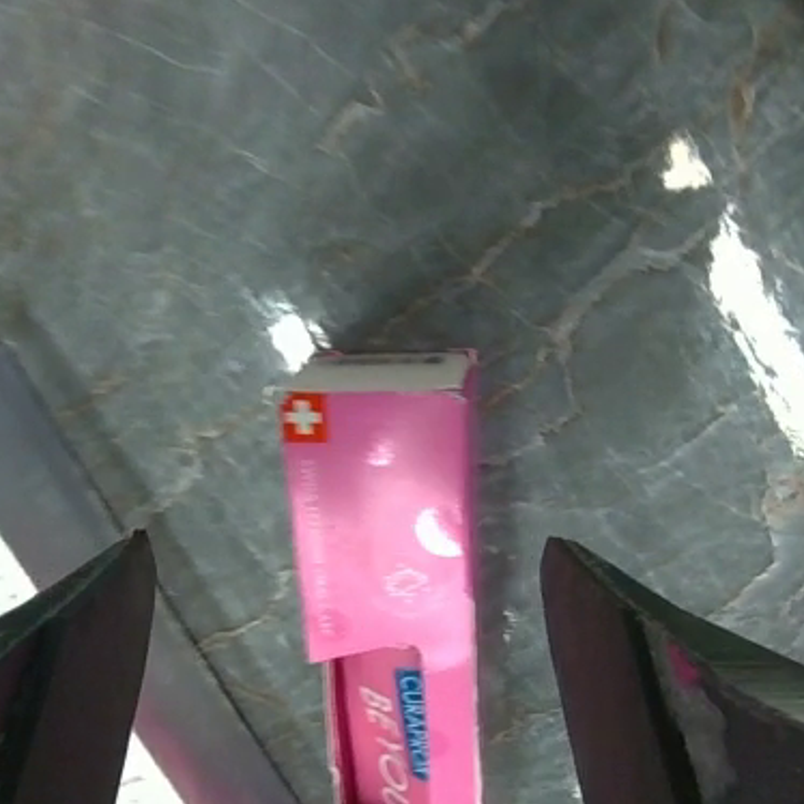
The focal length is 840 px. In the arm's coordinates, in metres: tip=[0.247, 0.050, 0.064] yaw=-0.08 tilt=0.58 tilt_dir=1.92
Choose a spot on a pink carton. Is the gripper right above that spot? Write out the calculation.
Pink carton: at (377, 426)
Spot straight below the gripper: (374, 511)
Error right in the picture ≈ 0.001 m
Error up in the picture ≈ 0.018 m
Picture right, in the arm's axes = (cos(yaw), sin(yaw)) = (cos(-0.08), sin(-0.08)) = (0.997, -0.080)
Picture up, in the arm's axes = (-sin(yaw), cos(yaw)) = (0.080, 0.997)
Move = error right × picture right + error up × picture up = 0.001 × (0.997, -0.080) + 0.018 × (0.080, 0.997) = (0.002, 0.018) m
Target = tip + move = (0.247, 0.050) + (0.002, 0.018) = (0.249, 0.068) m
Length of the move = √(0.002² + 0.018²) = 0.018 m
Lined up (within 0.02 m)? 0.018 < 0.02, so yes
